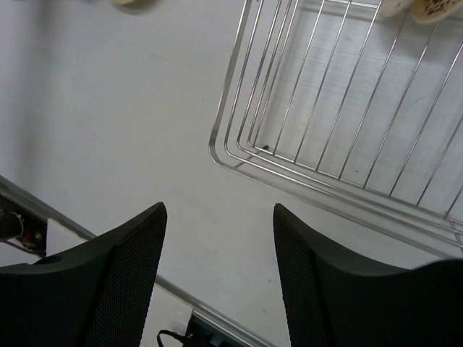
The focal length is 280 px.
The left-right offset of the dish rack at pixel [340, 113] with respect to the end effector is one hundred forty-four millimetres right.
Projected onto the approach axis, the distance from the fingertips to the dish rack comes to two hundred twelve millimetres.
